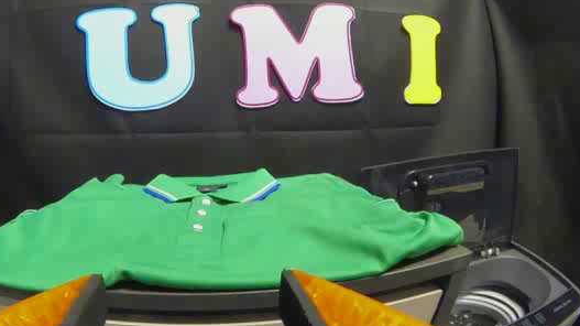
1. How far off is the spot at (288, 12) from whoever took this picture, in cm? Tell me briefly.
Estimated at 91.1 centimetres.
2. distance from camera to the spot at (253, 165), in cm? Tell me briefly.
That's 95.6 centimetres.
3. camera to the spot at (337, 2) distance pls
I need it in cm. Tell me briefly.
Roughly 94.5 centimetres.
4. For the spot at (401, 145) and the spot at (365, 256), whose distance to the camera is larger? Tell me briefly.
The spot at (401, 145).
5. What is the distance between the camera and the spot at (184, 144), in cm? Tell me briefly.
The depth is 89.3 centimetres.
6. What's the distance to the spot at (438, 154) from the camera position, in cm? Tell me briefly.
Depth: 110.3 centimetres.
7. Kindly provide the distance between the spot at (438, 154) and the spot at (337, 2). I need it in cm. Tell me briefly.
Roughly 61.4 centimetres in a straight line.
